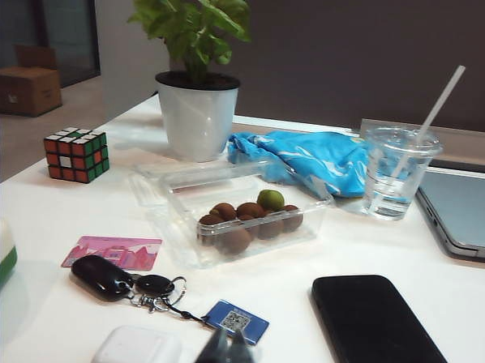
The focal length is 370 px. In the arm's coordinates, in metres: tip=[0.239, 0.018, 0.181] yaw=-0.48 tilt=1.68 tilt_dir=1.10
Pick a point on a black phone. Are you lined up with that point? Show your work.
Black phone: at (384, 350)
Going straight down, the gripper lands: below the picture
Error right in the picture ≈ 0.114 m
Error up in the picture ≈ 0.149 m
Picture right, in the arm's axes = (cos(yaw), sin(yaw)) = (cos(-0.48), sin(-0.48)) = (0.887, -0.462)
Picture up, in the arm's axes = (-sin(yaw), cos(yaw)) = (0.462, 0.887)
Move = error right × picture right + error up × picture up = 0.114 × (0.887, -0.462) + 0.149 × (0.462, 0.887) = (0.170, 0.079) m
Goal = tip + move = (0.239, 0.018) + (0.170, 0.079) = (0.409, 0.097) m
Length of the move = √(0.170² + 0.079²) = 0.187 m
Lined up (within 0.02 m)? 0.187 ≥ 0.02, so no
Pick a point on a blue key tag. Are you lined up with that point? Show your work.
Blue key tag: at (224, 315)
Going straight down, the gripper lands: below the picture
Error right in the picture ≈ -0.015 m
Error up in the picture ≈ 0.180 m
Picture right, in the arm's axes = (cos(yaw), sin(yaw)) = (cos(-0.48), sin(-0.48)) = (0.887, -0.462)
Picture up, in the arm's axes = (-sin(yaw), cos(yaw)) = (0.462, 0.887)
Move = error right × picture right + error up × picture up = -0.015 × (0.887, -0.462) + 0.180 × (0.462, 0.887) = (0.070, 0.167) m
Goal = tip + move = (0.239, 0.018) + (0.070, 0.167) = (0.309, 0.185) m
Length of the move = √(0.070² + 0.167²) = 0.181 m
Lined up (within 0.02 m)? 0.181 ≥ 0.02, so no
